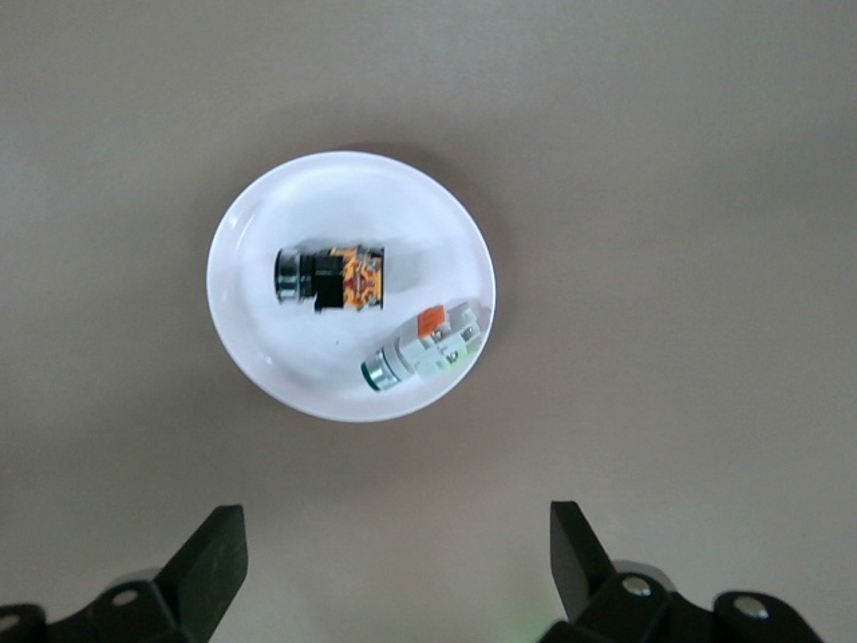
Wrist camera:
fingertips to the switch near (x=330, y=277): 18.2 cm.
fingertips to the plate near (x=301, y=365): 22.2 cm.
